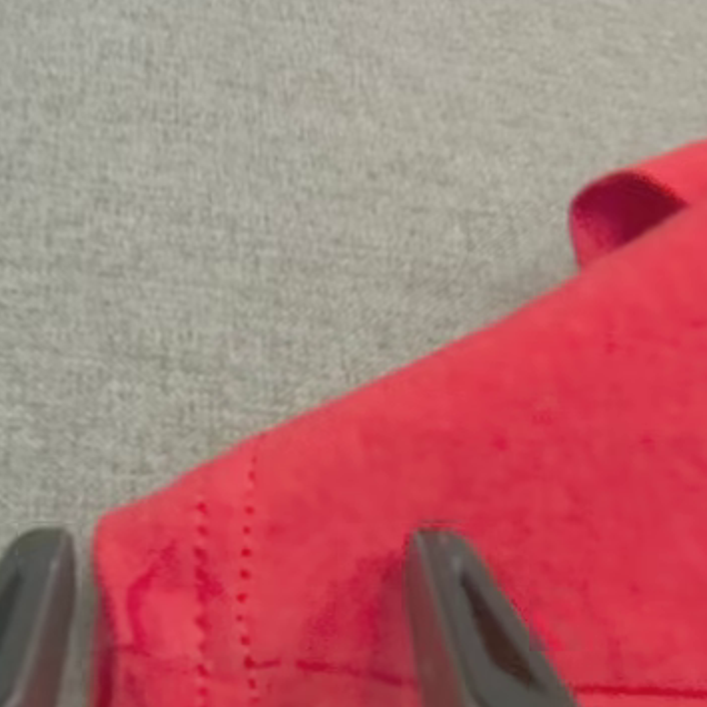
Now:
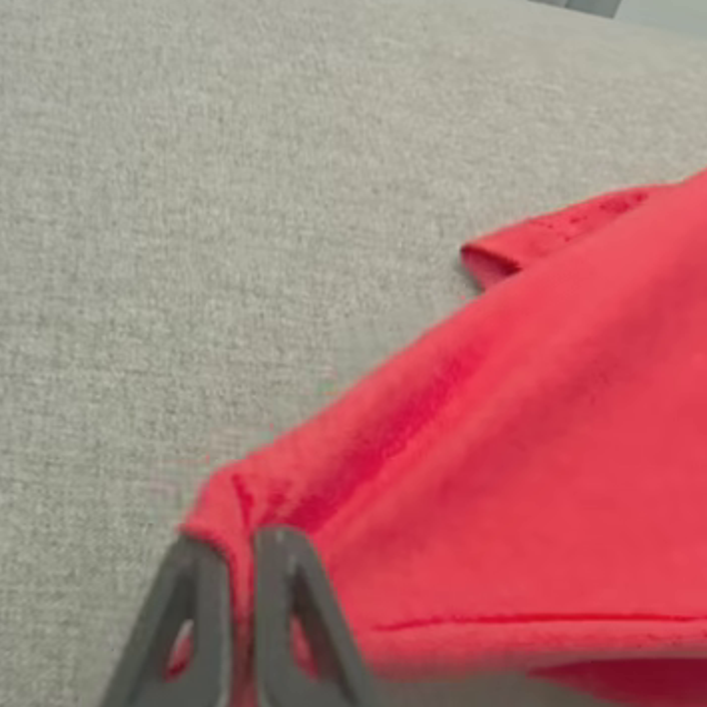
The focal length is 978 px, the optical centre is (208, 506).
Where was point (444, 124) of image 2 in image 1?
[469, 63]
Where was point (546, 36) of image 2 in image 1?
out of view
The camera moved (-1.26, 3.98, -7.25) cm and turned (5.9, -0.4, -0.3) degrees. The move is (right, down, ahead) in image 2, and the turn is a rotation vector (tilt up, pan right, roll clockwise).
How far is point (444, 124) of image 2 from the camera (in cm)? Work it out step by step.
Same point in image 1: (469, 63)
Lens distortion: small
Corrected for the turn = (469, 63) rotated by (-5.9, 0.4, 0.3) degrees = (468, 180)
Shift in y = 180 - 124 = 56 px
Pixels from centre = 180 - 506 = -326 px
Depth = (focal length * move down - pixels from centre * move ahead) / shift = (978 * 3.98 - (-326) * (-7.25)) / 56 = (3892.44 - 2363.5) / 56 = 1528.94 / 56 = 27.3 cm
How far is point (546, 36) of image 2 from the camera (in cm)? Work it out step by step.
Same point in image 1: out of view, so can't triangulate
Depth by eye ≈ 35.1 cm
